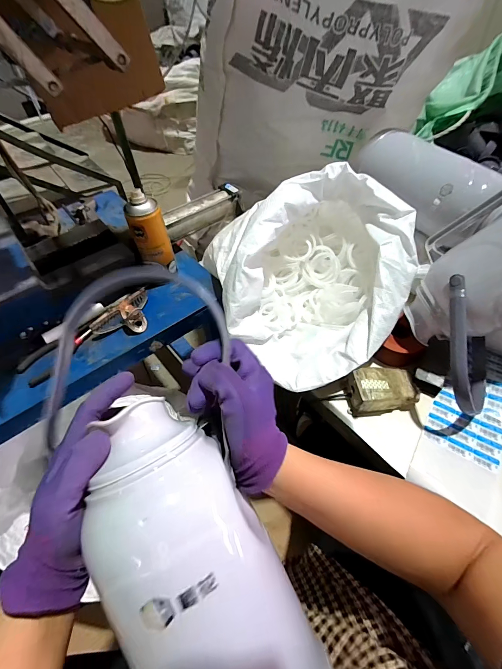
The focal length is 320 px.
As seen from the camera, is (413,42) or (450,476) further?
(413,42)

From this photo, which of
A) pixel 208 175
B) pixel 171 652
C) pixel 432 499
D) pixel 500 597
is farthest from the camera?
pixel 208 175

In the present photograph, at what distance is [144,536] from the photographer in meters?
0.248

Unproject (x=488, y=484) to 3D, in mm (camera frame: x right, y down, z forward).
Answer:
(340, 215, 463)

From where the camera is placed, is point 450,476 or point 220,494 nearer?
point 220,494

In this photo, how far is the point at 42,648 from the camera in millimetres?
251

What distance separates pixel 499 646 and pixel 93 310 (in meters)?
0.666

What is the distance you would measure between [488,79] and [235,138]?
107.5cm

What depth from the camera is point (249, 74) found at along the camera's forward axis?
696 mm

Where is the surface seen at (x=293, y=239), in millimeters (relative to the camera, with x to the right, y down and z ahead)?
(91, -202, 685)

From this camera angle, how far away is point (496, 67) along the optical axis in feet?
3.869

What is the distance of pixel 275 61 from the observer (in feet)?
2.166

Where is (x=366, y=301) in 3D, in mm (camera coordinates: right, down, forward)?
(211, -61, 586)

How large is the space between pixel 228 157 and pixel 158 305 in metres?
0.500

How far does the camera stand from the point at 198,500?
0.274 meters

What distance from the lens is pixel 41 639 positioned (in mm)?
251

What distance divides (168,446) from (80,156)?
240.7 cm

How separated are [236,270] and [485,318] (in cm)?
37.8

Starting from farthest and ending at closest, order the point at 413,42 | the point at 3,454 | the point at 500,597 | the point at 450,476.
the point at 413,42
the point at 3,454
the point at 450,476
the point at 500,597

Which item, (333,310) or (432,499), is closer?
(432,499)

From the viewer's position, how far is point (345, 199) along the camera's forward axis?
0.619 metres

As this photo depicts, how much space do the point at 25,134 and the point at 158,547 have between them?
2502mm

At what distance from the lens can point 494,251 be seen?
0.435 meters
